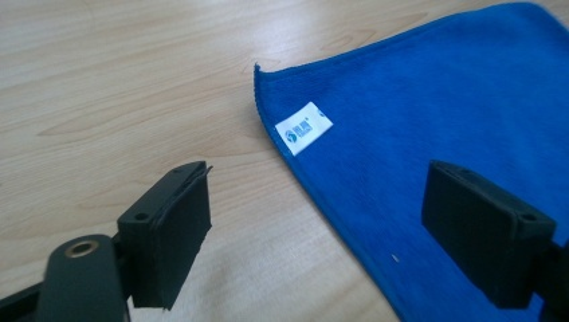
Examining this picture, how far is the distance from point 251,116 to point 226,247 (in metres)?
0.09

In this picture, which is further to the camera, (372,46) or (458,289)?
(372,46)

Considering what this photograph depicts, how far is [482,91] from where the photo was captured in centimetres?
22.1

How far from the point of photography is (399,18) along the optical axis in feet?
0.89

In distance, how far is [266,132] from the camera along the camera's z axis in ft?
0.59

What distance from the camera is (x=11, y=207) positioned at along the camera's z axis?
0.14m

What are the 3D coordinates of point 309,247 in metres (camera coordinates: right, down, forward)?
(0.012, 0.043, 0.143)

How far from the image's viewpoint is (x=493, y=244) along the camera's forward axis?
2.80 inches

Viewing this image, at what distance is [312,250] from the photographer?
143 mm

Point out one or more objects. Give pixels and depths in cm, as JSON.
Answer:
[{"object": "small white label", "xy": [303, 126], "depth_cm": 18.2}]

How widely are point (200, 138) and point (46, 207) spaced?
3.21 inches

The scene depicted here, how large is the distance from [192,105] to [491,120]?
207 millimetres

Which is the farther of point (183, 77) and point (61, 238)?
point (183, 77)

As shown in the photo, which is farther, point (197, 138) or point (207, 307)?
point (197, 138)

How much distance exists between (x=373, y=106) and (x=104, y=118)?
0.562ft

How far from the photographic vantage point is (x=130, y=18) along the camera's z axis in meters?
0.23

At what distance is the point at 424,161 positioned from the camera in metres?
0.18

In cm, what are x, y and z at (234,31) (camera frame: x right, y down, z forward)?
(-4.1, -10.4, 23.3)
